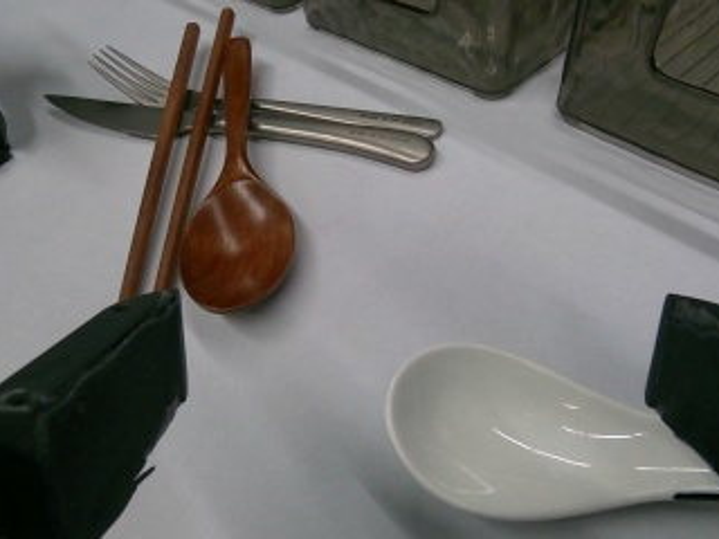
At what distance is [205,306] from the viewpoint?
16.0 cm

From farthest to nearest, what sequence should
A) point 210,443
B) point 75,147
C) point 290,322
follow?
point 75,147
point 290,322
point 210,443

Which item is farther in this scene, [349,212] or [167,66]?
[167,66]

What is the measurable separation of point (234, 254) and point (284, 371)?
44 millimetres

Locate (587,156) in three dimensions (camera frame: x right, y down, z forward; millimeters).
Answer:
(90, -45, 191)

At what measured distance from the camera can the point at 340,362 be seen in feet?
0.497

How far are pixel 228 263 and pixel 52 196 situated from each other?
124 mm

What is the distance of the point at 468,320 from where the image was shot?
0.154 metres

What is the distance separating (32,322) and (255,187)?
0.097 meters

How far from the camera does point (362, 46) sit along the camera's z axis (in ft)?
0.897

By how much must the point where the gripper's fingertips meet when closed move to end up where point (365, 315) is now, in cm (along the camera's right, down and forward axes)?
(-0.8, 0.9, 4.9)

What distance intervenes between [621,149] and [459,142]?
0.209 ft

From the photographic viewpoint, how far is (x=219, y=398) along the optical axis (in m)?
0.150

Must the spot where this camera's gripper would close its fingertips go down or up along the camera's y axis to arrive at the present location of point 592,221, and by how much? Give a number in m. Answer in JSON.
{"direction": "up", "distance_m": 0.024}

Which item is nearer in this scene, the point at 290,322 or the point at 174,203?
the point at 290,322

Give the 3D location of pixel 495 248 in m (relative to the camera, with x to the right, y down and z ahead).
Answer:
(0.048, -0.007, 0.170)

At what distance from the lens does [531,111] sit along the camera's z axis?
21.5 cm

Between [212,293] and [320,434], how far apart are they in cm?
5.9

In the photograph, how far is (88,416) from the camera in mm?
61

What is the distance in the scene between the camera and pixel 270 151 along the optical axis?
22.6 cm

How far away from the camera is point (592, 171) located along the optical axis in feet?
0.610

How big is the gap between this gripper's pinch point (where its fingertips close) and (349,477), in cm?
5.3

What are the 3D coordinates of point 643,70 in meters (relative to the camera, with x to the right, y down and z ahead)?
(0.098, -0.069, 0.166)

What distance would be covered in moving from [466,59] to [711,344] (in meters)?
0.184

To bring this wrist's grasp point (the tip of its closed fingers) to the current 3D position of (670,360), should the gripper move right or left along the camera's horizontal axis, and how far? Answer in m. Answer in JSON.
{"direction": "right", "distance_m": 0.040}

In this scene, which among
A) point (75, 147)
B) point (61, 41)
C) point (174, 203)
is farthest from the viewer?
point (61, 41)

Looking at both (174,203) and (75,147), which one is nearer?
(174,203)
